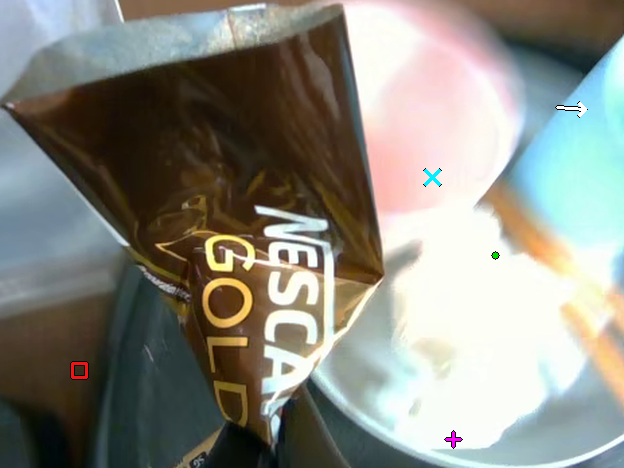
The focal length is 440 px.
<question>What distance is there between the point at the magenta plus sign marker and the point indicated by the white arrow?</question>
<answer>about 130 mm</answer>
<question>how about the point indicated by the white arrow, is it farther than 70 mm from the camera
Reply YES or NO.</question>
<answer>YES</answer>
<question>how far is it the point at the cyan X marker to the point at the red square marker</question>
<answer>about 183 mm</answer>
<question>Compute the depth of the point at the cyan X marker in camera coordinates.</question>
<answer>about 215 mm</answer>
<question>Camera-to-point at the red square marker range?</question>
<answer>about 180 mm</answer>
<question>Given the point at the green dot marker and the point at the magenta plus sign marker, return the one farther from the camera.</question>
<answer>the point at the green dot marker</answer>
